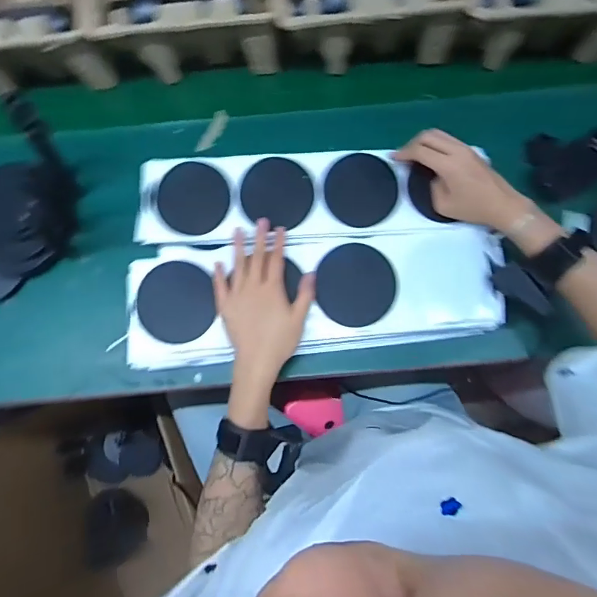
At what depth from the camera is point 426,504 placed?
0.285 meters

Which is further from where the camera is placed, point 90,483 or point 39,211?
point 90,483

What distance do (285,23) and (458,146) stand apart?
0.246 metres

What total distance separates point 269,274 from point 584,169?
16.99 inches

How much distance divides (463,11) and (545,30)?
0.474ft

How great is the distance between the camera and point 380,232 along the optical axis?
51.0 cm

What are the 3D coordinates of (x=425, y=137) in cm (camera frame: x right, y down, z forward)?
(14.2, -18.0, 47.8)

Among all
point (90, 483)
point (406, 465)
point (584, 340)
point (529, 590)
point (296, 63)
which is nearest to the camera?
point (529, 590)

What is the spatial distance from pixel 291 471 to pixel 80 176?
0.434 m

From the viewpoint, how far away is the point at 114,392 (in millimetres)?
538

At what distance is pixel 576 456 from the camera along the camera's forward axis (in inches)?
10.37

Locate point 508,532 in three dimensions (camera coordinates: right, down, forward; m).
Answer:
(0.114, 0.127, 0.243)

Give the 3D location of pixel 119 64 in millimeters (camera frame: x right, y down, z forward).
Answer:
(-244, -321, 598)

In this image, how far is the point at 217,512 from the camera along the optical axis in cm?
46.4

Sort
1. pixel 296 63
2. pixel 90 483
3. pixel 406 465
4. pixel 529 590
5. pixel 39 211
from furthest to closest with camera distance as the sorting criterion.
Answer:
pixel 90 483 > pixel 296 63 > pixel 39 211 > pixel 406 465 > pixel 529 590

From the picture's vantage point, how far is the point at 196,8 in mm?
495

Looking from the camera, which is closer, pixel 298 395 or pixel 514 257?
pixel 514 257

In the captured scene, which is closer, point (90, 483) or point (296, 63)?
point (296, 63)

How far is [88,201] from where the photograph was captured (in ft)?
1.859

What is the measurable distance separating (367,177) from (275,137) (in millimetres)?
213

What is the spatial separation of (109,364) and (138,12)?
0.418m

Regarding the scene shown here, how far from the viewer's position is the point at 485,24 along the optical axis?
19.94 inches

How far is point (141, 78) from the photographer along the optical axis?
0.618 meters
